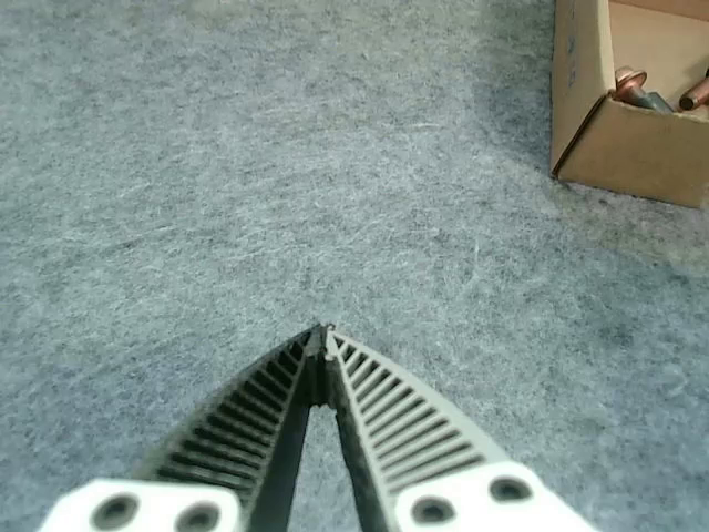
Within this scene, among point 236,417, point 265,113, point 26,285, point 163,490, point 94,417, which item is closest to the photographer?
point 163,490

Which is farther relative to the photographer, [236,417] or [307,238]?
[307,238]

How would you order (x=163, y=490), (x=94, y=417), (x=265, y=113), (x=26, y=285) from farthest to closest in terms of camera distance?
(x=265, y=113), (x=26, y=285), (x=94, y=417), (x=163, y=490)

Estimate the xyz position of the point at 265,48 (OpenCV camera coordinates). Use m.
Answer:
(-0.048, -0.115, 0.266)

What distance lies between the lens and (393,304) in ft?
0.638

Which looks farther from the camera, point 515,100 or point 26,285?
point 515,100

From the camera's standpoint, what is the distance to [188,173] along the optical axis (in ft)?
0.726

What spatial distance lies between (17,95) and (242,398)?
0.739 feet

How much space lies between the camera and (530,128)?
0.247m

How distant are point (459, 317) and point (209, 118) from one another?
5.86 inches

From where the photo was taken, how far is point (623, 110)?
19.1 centimetres

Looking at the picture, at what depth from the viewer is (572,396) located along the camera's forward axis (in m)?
0.180

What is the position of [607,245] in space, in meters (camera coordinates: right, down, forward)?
(0.108, -0.008, 0.214)

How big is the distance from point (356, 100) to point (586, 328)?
5.91 inches

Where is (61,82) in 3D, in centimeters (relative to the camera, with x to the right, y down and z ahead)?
(-14.4, -9.0, 24.6)

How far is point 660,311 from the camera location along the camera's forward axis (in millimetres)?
200

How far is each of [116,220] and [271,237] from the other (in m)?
0.064

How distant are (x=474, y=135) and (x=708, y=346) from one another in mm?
132

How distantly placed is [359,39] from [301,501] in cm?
23.0

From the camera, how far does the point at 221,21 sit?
27.6 cm

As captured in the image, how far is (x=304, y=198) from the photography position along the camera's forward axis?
0.217m

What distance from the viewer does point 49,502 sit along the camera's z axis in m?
0.154
